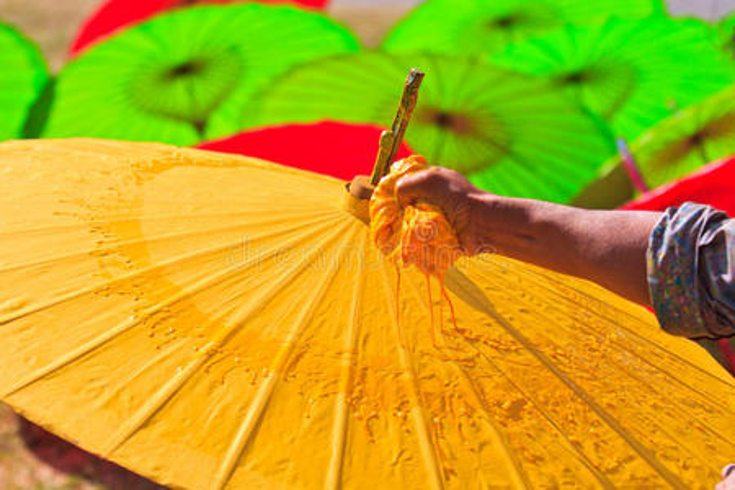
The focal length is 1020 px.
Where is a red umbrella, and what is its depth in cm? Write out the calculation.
Location: (311, 147)
Edges: (201, 144), (410, 151)
Span in pixels = sqrt((410 - 201)^2 + (151 - 144)^2) = 209 px
Real span ≈ 39.6 cm
Depth = focal length * real span / span in pixels = 1020 * 39.6 / 209 = 193.3 cm
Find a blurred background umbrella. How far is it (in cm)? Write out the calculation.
Location: (454, 118)
Edges: (281, 79), (608, 154)
Span in pixels = sqrt((608 - 281)^2 + (154 - 79)^2) = 335 px
Real span ≈ 69.6 cm
Depth = focal length * real span / span in pixels = 1020 * 69.6 / 335 = 211.9 cm
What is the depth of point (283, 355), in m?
1.182
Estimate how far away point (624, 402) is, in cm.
122.6
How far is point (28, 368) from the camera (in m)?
1.138
